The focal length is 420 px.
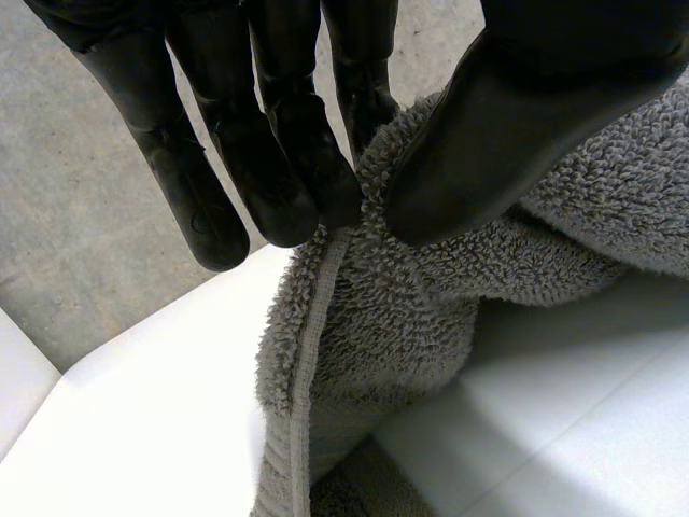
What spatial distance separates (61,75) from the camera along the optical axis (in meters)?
0.521

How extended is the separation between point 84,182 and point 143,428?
385 mm

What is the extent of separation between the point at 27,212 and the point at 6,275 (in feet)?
0.285

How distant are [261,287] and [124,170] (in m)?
0.272

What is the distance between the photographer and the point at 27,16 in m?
0.499

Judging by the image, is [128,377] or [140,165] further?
[140,165]

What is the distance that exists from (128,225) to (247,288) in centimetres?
21.8

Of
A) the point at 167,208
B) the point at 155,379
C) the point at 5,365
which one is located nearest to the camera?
the point at 155,379

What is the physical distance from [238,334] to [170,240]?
286 millimetres

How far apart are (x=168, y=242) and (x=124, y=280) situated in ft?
0.262

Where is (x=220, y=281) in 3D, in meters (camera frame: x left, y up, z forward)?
(0.172, -0.027, 0.581)

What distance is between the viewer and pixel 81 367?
549 millimetres

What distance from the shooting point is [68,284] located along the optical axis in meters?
0.569

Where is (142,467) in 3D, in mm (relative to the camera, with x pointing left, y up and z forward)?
(128, -130, 265)

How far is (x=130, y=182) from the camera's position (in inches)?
22.41

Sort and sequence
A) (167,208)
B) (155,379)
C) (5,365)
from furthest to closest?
(167,208) → (5,365) → (155,379)

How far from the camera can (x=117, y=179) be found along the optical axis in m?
0.563

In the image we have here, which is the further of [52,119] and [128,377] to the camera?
[52,119]

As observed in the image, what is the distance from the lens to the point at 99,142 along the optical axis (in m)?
0.548

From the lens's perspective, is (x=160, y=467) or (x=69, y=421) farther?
(x=69, y=421)

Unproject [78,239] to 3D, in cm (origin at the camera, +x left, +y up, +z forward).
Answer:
(35.9, 3.0, 56.2)

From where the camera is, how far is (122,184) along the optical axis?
1.858ft

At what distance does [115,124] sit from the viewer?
550 mm
